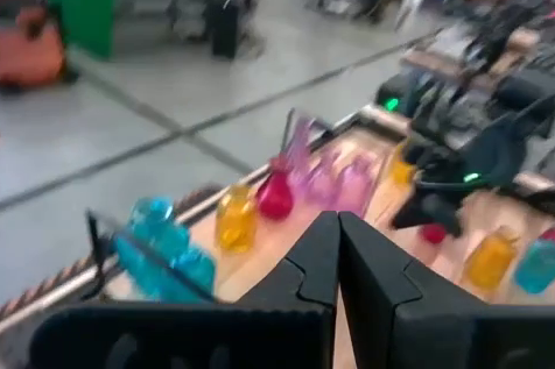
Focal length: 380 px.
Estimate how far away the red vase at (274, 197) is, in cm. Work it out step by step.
Actual size ≈ 9.7 cm
Endpoints: (269, 165), (278, 220)
Apparent size = √((278 − 269)² + (220 − 165)²) = 56 px
Depth = focal length × actual size / apparent size = 380 × 9.7 / 56 = 65.8 cm
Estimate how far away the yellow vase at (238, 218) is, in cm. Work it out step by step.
Actual size ≈ 5.5 cm
Endpoints: (217, 218), (255, 218)
Apparent size = 255 − 217 = 38 px
Depth = focal length × actual size / apparent size = 380 × 5.5 / 38 = 55.0 cm
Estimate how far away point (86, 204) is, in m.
1.81
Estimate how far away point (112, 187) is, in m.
1.94
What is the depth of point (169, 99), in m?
2.84
